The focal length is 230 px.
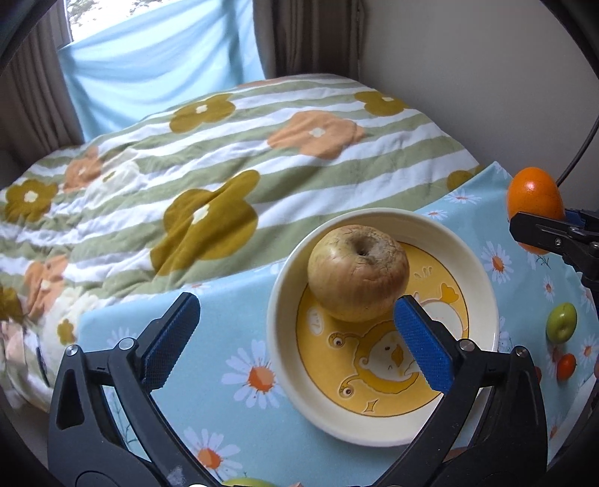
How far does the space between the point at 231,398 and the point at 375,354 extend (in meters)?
0.122

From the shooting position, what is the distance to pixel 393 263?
138mm

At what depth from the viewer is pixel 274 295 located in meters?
0.160

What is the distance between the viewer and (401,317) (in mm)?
100

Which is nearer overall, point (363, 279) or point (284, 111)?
point (363, 279)

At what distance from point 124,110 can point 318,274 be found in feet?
4.673

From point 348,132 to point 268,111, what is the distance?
11.79 inches

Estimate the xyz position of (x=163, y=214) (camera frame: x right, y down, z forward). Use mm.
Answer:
(-331, -36, 498)

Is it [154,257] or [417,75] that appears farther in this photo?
[417,75]

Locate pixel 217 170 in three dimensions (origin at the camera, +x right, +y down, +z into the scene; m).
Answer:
(-0.213, -0.155, 0.572)

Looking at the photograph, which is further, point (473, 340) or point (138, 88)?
point (138, 88)

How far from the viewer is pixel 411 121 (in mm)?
669

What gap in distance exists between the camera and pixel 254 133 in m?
0.662

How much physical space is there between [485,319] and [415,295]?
0.254 feet

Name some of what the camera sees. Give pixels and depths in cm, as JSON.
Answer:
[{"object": "plate", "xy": [288, 359], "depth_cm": 14.2}]

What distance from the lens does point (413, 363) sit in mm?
149

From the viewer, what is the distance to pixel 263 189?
492 millimetres

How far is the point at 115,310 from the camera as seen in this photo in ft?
0.593
